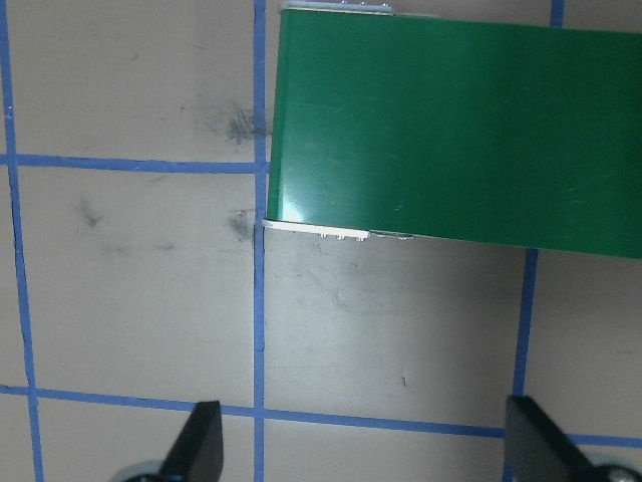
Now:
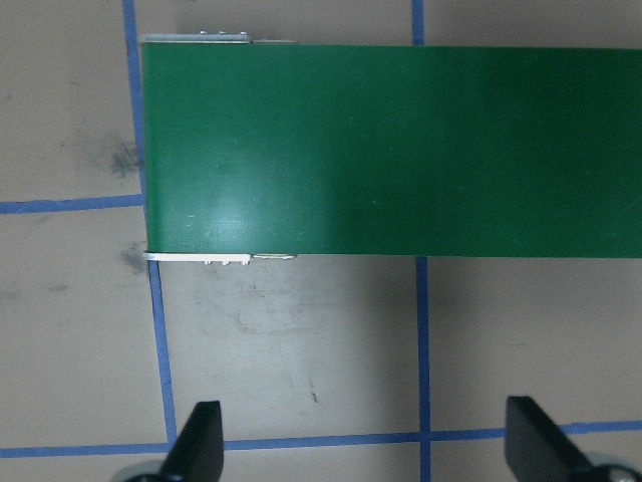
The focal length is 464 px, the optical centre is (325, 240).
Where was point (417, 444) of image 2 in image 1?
[501, 440]
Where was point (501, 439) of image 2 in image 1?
[592, 446]
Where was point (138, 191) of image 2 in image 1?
[252, 159]
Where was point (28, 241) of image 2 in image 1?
[141, 199]
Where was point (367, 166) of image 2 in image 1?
[500, 151]
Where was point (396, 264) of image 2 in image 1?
[505, 256]
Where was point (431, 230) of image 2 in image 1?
[561, 223]
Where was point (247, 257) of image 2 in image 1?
[364, 234]
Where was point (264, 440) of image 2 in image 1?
[348, 417]
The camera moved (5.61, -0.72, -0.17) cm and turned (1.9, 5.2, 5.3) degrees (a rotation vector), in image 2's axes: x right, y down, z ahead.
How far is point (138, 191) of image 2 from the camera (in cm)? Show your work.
Same point in image 1: (252, 159)
Lens distortion: small
Without the rotation = (252, 159) rotated by (-1.9, -5.2, -5.3) degrees = (202, 182)
Disparity in x = 202 - 138 = 64 px
Pixels from centre = 202 - 325 = -123 px
Depth = (focal length * move right - pixels from centre * move ahead) / disparity = (464 * 5.61 - (-123) * (-0.17)) / 64 = (2603.04 - 20.91) / 64 = 2582.13 / 64 = 40.3 cm
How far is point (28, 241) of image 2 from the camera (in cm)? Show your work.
Same point in image 1: (141, 199)
Lens distortion: small
Without the rotation = (141, 199) rotated by (-1.9, -5.2, -5.3) degrees = (88, 233)
Disparity in x = 88 - 28 = 60 px
Pixels from centre = 88 - 325 = -237 px
Depth = (focal length * move right - pixels from centre * move ahead) / disparity = (464 * 5.61 - (-237) * (-0.17)) / 60 = (2603.04 - 40.29) / 60 = 2562.75 / 60 = 42.7 cm
